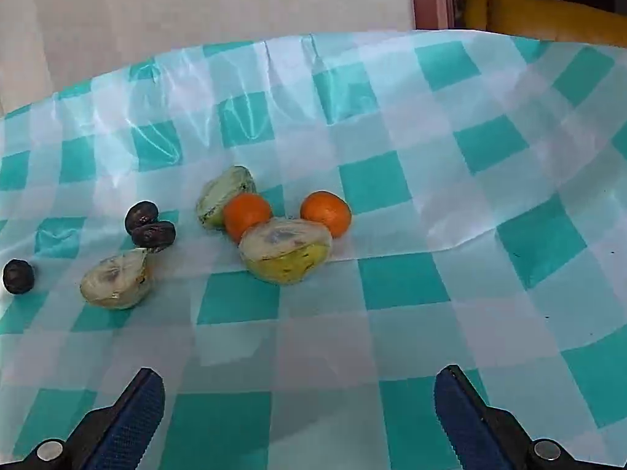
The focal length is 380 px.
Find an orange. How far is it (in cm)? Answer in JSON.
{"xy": [327, 209], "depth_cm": 28.1}
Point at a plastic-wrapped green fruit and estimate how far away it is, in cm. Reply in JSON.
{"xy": [279, 251], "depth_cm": 24.4}
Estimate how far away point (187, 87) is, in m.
0.363
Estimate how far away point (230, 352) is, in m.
0.221
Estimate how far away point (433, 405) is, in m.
0.174
